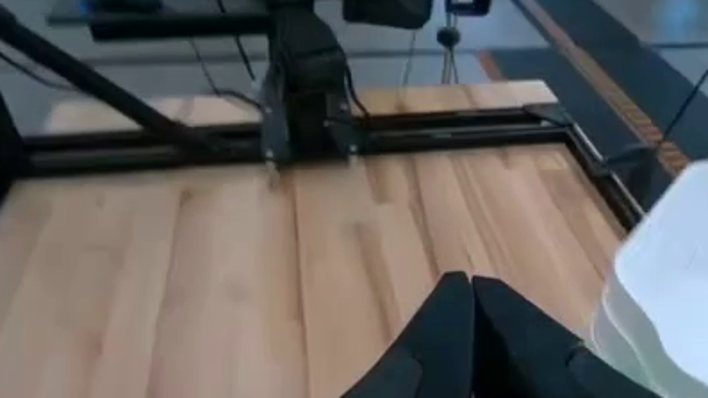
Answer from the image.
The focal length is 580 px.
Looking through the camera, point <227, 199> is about 726 mm away.
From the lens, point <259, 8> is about 1042 mm away.
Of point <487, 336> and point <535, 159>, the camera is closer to point <487, 336>.
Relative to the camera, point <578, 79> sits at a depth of 2753 mm.
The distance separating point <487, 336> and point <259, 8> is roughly 1039 mm.
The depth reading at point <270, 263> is 641 mm.
